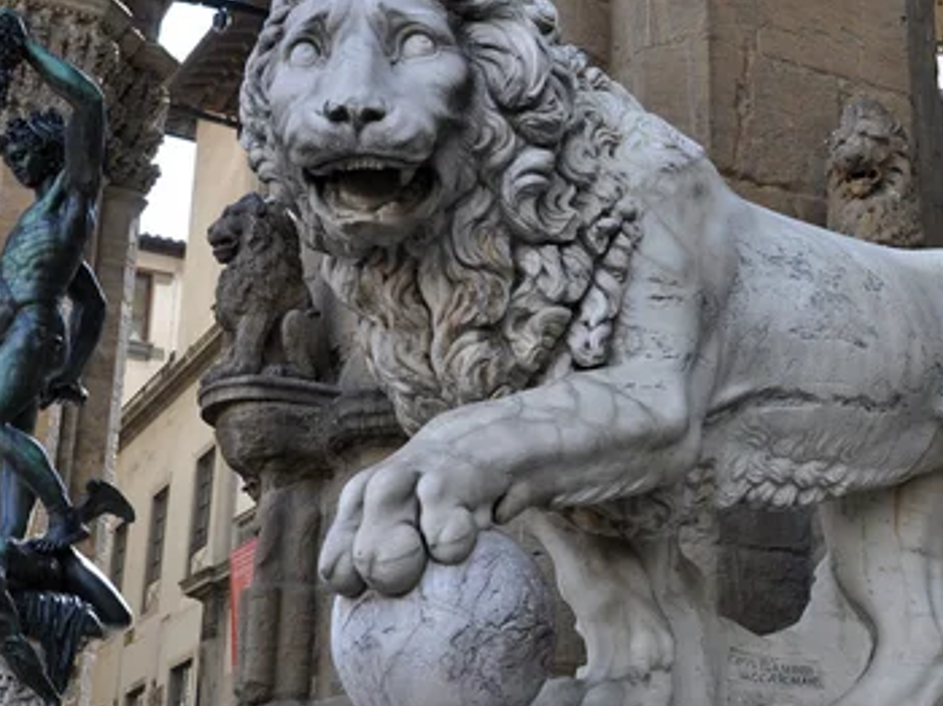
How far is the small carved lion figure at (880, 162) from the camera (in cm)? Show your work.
Edges: (870, 97), (875, 242)
Real size ≈ 29.1 cm
Apparent size = √((875 - 870)² + (242 - 97)²) = 145 px
Focal length ≈ 1810 px
Depth = focal length · real size / apparent size = 1810 · 29.1 / 145 = 363.2 cm
